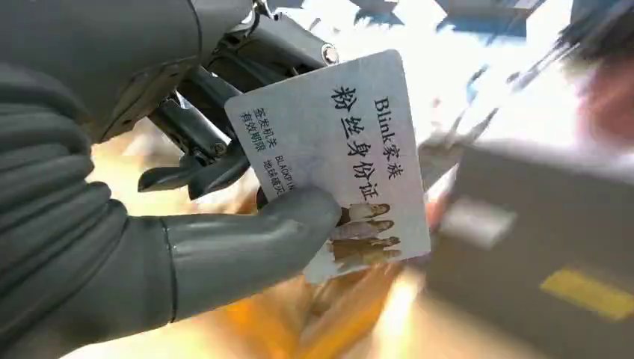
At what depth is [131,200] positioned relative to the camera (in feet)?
1.96

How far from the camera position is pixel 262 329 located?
0.30 metres

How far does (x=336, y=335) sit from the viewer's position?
314 mm

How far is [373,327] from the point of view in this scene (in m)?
0.39

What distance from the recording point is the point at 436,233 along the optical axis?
43.9cm

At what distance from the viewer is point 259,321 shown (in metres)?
0.30

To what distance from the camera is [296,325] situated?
0.28 meters

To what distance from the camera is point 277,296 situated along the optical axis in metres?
0.29

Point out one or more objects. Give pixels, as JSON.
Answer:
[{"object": "card", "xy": [343, 160]}]
